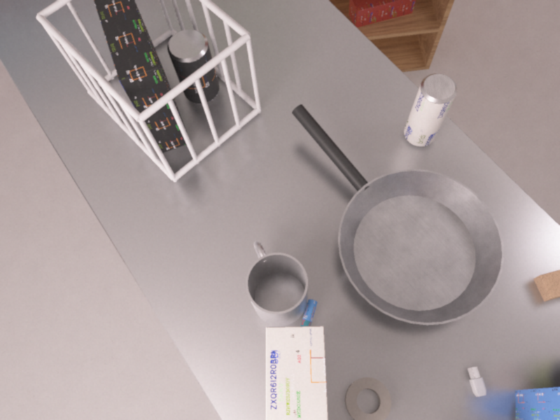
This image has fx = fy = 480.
3D dist the pan at (414, 240) to the box at (139, 68):
48cm
3D dist the spot at pixel (409, 91) to the can at (189, 59):
39cm
3D dist the spot at pixel (87, 253) to the spot at pixel (41, 408):
48cm
3D dist the spot at pixel (215, 26) to the spot at pixel (38, 178):
111cm
3D dist the spot at pixel (414, 111) to the spot at pixel (470, 192):
15cm
